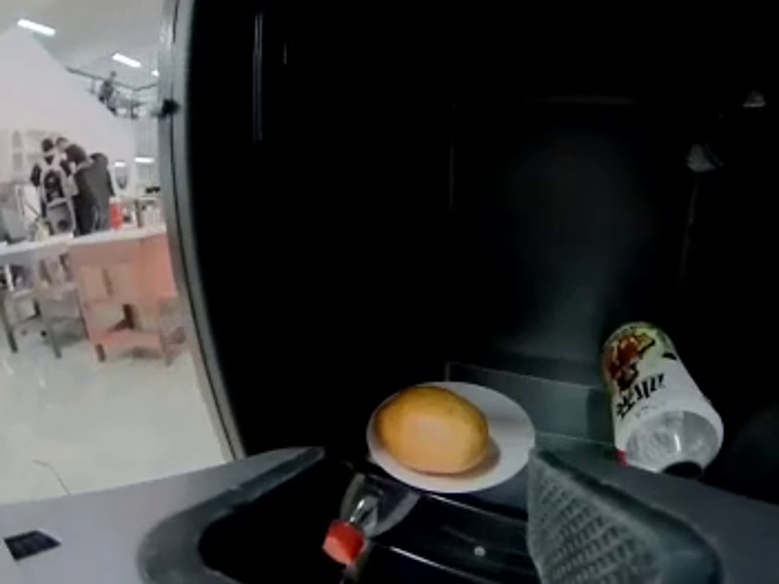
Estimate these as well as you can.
Question: To grasp the round golden bun at pixel column 433, row 429, what opening width is needed?
a) 0.053 m b) 0.092 m
Answer: b

Question: Of the round golden bun at pixel column 433, row 429 and the white plate at pixel column 513, row 434, which is a longer way from the camera?
a) the round golden bun b) the white plate
Answer: b

